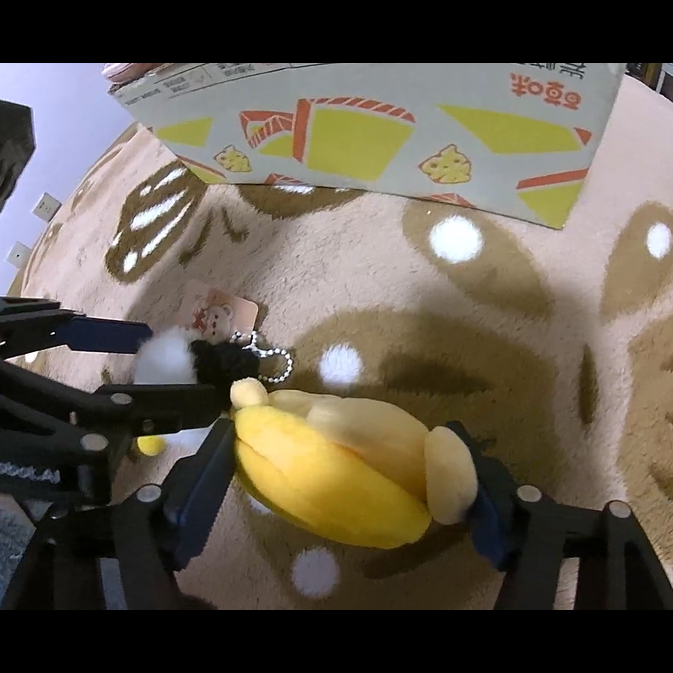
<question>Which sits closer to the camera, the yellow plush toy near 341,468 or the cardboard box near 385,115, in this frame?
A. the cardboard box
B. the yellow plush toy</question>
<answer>B. the yellow plush toy</answer>
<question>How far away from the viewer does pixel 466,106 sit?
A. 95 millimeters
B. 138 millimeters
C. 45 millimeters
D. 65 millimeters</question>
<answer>A. 95 millimeters</answer>
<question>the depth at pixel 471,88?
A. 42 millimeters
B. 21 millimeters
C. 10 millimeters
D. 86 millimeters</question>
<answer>D. 86 millimeters</answer>
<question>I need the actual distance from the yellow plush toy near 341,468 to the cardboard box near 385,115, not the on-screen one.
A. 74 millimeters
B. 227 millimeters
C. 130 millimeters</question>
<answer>C. 130 millimeters</answer>
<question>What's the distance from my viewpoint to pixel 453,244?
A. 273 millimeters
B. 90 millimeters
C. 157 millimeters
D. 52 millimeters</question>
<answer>C. 157 millimeters</answer>
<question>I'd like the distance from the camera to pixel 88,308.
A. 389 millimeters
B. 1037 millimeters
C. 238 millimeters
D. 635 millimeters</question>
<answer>C. 238 millimeters</answer>
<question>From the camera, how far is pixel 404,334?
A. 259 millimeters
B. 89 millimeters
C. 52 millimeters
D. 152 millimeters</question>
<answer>D. 152 millimeters</answer>
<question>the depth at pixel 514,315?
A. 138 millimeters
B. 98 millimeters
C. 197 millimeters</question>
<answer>A. 138 millimeters</answer>
